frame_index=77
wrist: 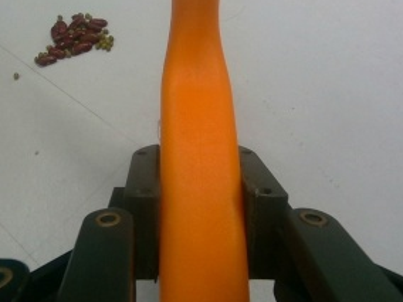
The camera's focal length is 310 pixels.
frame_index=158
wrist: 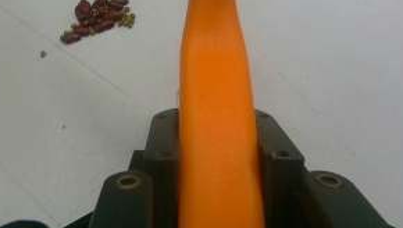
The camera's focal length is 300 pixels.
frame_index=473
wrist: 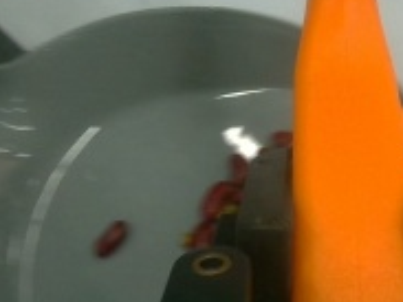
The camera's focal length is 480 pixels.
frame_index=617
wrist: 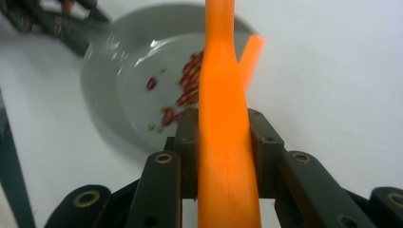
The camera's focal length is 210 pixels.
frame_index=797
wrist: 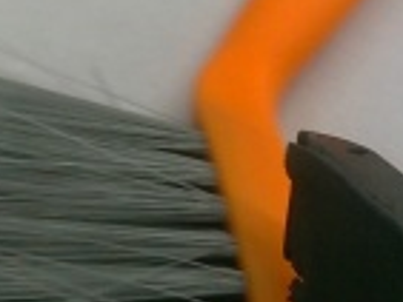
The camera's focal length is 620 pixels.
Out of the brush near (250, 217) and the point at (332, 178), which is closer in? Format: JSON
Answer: {"result": "point at (332, 178)"}
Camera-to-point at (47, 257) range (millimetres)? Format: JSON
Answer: {"result_mm": 125}
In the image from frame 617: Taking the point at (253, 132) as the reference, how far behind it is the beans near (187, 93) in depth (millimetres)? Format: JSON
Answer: {"result_mm": 125}
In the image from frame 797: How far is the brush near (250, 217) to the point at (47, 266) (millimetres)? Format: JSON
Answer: {"result_mm": 42}
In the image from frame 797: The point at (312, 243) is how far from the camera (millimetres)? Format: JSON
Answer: {"result_mm": 94}
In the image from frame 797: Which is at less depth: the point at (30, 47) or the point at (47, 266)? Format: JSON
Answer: {"result": "point at (47, 266)"}
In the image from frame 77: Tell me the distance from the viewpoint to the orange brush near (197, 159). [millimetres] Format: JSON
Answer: {"result_mm": 88}
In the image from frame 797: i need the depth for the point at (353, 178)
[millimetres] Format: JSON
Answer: {"result_mm": 87}
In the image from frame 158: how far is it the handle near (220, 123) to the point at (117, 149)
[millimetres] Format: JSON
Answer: {"result_mm": 126}
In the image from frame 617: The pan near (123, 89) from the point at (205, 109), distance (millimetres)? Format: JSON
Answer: {"result_mm": 150}
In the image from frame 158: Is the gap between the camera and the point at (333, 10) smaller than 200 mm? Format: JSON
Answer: {"result": false}
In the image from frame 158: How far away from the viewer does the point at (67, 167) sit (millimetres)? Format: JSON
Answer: {"result_mm": 190}
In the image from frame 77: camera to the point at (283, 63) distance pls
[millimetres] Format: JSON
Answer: {"result_mm": 258}
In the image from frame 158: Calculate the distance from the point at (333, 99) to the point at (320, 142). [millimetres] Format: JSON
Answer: {"result_mm": 39}
